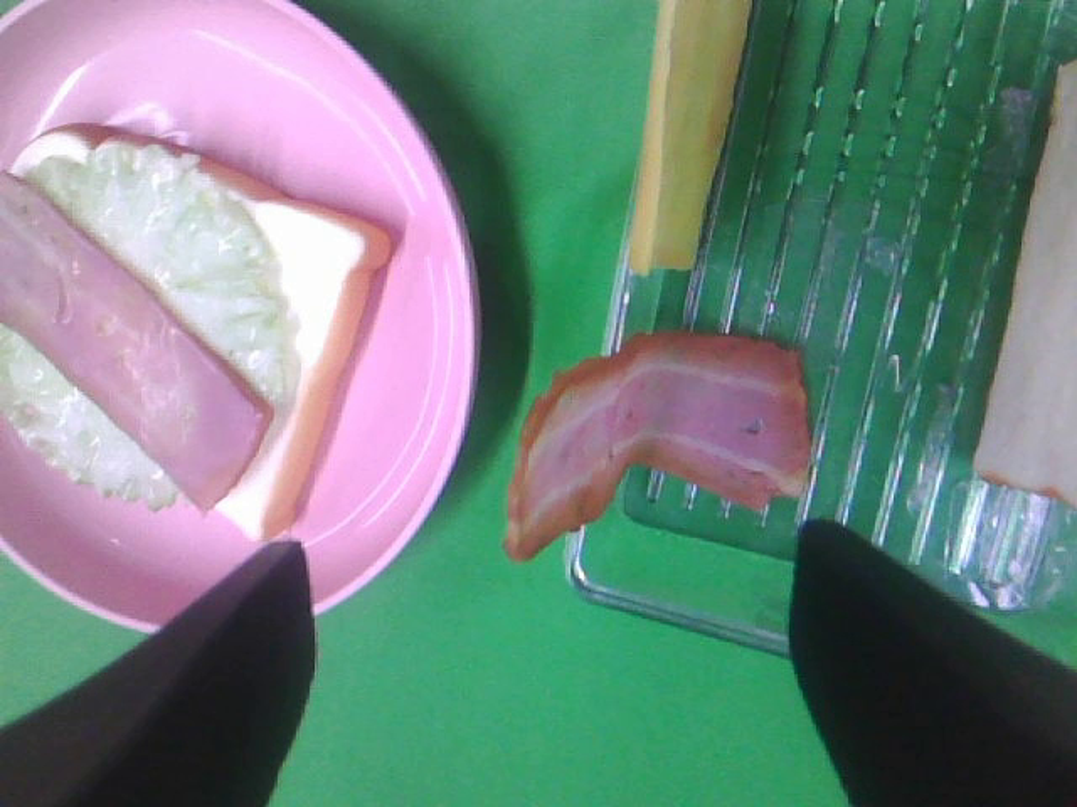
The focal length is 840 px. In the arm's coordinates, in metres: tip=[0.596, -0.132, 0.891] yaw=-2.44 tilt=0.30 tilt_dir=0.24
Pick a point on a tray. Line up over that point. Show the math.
Tray: pixel (877, 172)
Where the gripper would land: (643, 398)
Offset right in the image ~ 0.058 m
Offset up in the image ~ 0.060 m
Image right, in the arm's axes = (cos(yaw), sin(yaw)) = (cos(-2.44), sin(-2.44)) = (-0.764, -0.645)
Image up, in the arm's axes = (-sin(yaw), cos(yaw)) = (0.645, -0.764)
Move = offset right * image right + offset up * image up = 0.058 * (-0.764, -0.645) + 0.060 * (0.645, -0.764) = (-0.006, -0.083) m
New position = tip + move = (0.596, -0.132) + (-0.006, -0.083) = (0.590, -0.215) m
Distance to move = sqrt((-0.006)**2 + (-0.083)**2) = 0.083 m
Already lined up (within 0.02 m)? 0.083 >= 0.02, so no
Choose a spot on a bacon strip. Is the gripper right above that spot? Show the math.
Bacon strip: pixel (106, 332)
Where the gripper would land: (643, 398)
Offset right in the image ~ -0.172 m
Offset up in the image ~ 0.008 m
Image right, in the arm's axes = (cos(yaw), sin(yaw)) = (cos(-2.44), sin(-2.44)) = (-0.764, -0.645)
Image up, in the arm's axes = (-sin(yaw), cos(yaw)) = (0.645, -0.764)
Move = offset right * image right + offset up * image up = -0.172 * (-0.764, -0.645) + 0.008 * (0.645, -0.764) = (0.137, 0.105) m
New position = tip + move = (0.596, -0.132) + (0.137, 0.105) = (0.733, -0.027) m
Distance to move = sqrt(0.137**2 + 0.105**2) = 0.173 m
Lined up (within 0.02 m)? 0.173 >= 0.02, so no
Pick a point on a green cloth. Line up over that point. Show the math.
Green cloth: pixel (473, 685)
Where the gripper would land: (643, 398)
Offset right in the image ~ -0.059 m
Offset up in the image ~ -0.113 m
Image right, in the arm's axes = (cos(yaw), sin(yaw)) = (cos(-2.44), sin(-2.44)) = (-0.764, -0.645)
Image up, in the arm's axes = (-sin(yaw), cos(yaw)) = (0.645, -0.764)
Move = offset right * image right + offset up * image up = -0.059 * (-0.764, -0.645) + (-0.113) * (0.645, -0.764) = (-0.028, 0.124) m
New position = tip + move = (0.596, -0.132) + (-0.028, 0.124) = (0.568, -0.008) m
Distance to move = sqrt((-0.028)**2 + 0.124**2) = 0.127 m
Already lined up (within 0.02 m)? 0.127 >= 0.02, so no
